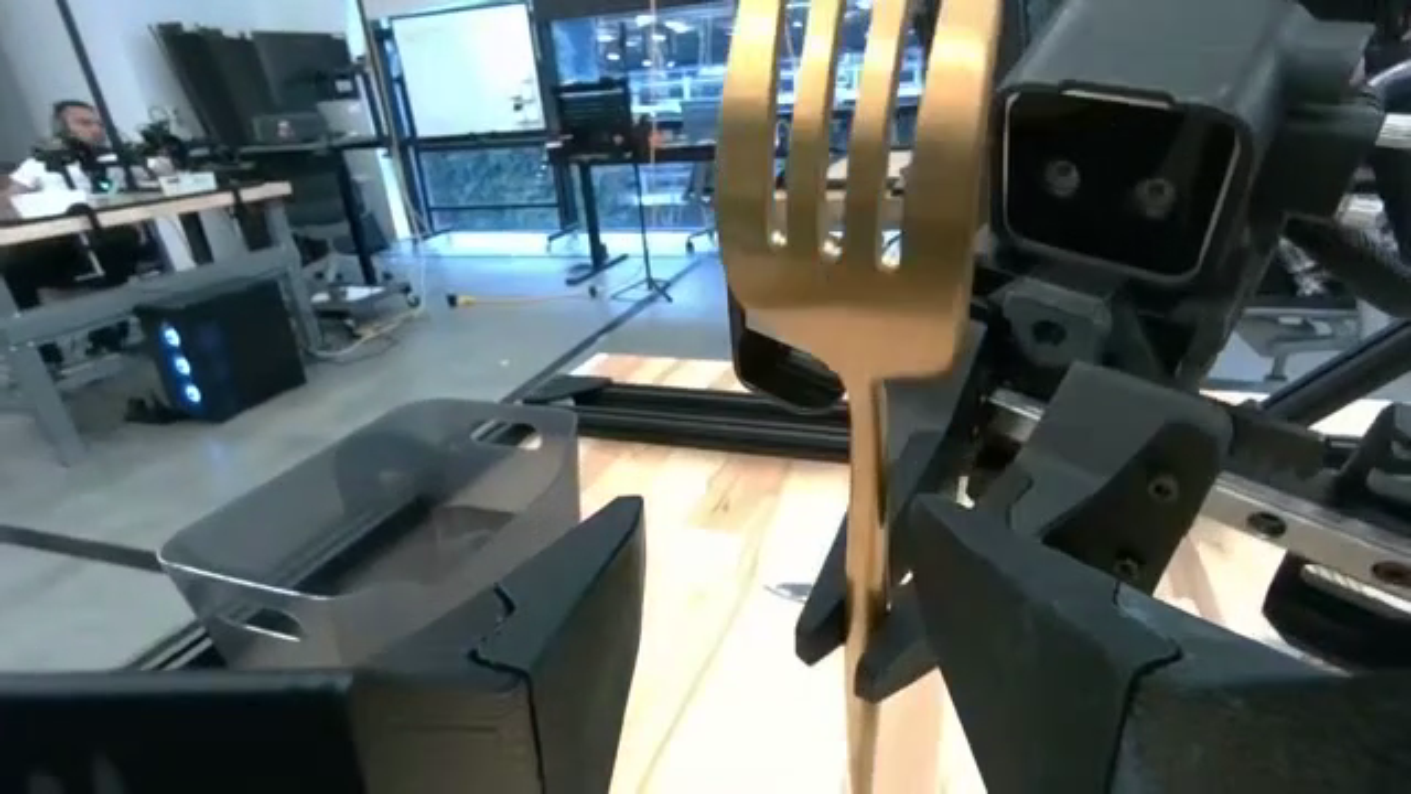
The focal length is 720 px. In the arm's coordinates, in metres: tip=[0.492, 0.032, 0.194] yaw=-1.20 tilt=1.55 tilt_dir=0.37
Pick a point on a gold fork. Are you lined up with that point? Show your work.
Gold fork: at (869, 309)
Going straight down, the gripper lands at: (778, 528)
Error right in the picture ≈ 0.010 m
Error up in the picture ≈ -0.013 m (measured parallel to the ground, though from here the point appears above the landing spot)
Picture right, in the arm's axes = (cos(yaw), sin(yaw)) = (cos(-1.20), sin(-1.20)) = (0.362, -0.932)
Picture up, in the arm's axes = (-sin(yaw), cos(yaw)) = (0.932, 0.362)
Move = error right × picture right + error up × picture up = 0.010 × (0.362, -0.932) + (-0.013) × (0.932, 0.362) = (-0.008, -0.014) m
Goal = tip + move = (0.492, 0.032) + (-0.008, -0.014) = (0.484, 0.018) m
Length of the move = √((-0.008)² + (-0.014)²) = 0.016 m
Lined up (within 0.02 m)? 0.016 < 0.02, so yes
